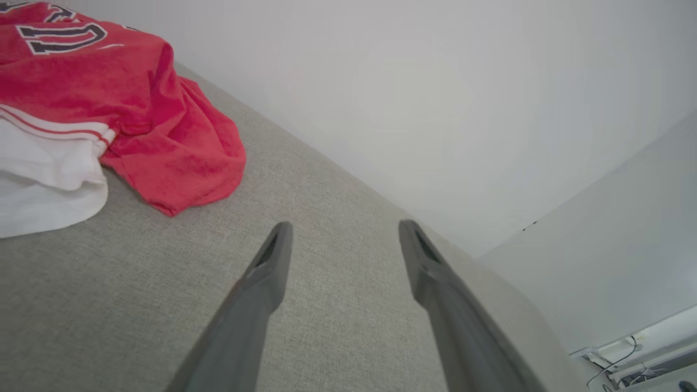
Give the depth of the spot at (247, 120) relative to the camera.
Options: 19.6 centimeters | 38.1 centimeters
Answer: 38.1 centimeters
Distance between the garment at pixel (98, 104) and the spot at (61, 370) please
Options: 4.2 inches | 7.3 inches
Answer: 7.3 inches
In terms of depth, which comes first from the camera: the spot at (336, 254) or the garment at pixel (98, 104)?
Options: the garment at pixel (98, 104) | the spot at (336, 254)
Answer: the garment at pixel (98, 104)
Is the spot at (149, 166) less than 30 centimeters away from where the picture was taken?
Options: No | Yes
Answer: Yes
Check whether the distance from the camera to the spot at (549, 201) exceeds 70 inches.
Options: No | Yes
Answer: No
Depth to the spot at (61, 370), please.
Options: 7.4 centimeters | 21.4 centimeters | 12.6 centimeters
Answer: 12.6 centimeters
